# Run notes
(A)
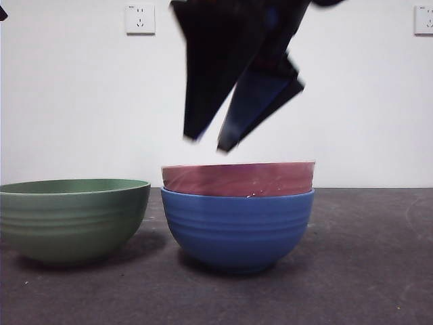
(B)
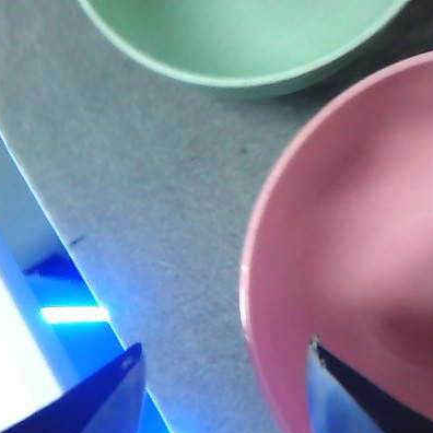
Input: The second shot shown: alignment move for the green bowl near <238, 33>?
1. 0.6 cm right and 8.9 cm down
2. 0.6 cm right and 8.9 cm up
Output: 2
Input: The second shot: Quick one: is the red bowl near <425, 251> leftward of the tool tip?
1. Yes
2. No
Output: 2
